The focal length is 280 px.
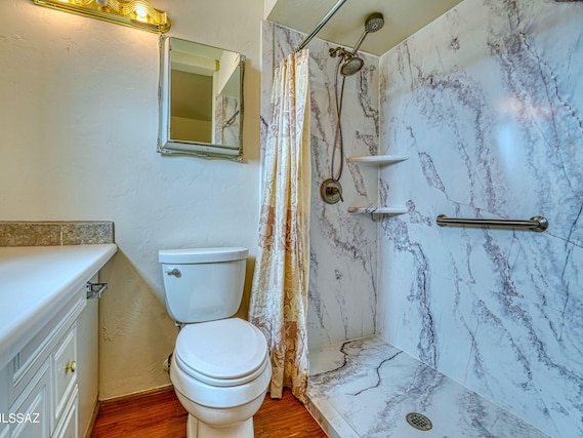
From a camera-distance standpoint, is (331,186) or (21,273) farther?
(331,186)

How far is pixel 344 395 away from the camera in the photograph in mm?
1376

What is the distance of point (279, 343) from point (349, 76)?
66.8 inches

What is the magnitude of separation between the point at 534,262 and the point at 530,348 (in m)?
0.37

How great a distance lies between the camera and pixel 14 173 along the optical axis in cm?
114

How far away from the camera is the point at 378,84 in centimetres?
200

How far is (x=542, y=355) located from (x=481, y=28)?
154 centimetres

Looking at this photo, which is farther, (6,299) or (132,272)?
(132,272)

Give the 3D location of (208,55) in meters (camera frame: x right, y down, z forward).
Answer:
(-0.44, -0.87, 1.45)

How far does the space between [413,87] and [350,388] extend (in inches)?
69.4

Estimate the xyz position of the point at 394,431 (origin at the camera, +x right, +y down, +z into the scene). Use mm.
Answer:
(422, 873, 1165)

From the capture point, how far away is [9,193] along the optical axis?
1135 millimetres

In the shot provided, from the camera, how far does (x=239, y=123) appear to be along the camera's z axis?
1.52 m

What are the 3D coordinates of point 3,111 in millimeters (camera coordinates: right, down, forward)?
(-1220, -456, 1116)

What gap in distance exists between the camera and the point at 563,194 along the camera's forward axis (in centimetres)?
117

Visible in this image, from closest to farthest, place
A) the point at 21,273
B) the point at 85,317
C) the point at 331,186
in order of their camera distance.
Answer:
1. the point at 21,273
2. the point at 85,317
3. the point at 331,186

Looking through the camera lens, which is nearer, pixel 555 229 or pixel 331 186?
pixel 555 229

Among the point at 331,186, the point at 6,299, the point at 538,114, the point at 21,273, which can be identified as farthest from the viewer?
the point at 331,186

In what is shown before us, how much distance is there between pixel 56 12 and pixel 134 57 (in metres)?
0.33

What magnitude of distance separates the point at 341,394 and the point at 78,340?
1170 millimetres

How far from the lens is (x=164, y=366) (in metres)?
1.40

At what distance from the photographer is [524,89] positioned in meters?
1.27

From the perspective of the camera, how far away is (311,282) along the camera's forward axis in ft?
5.78
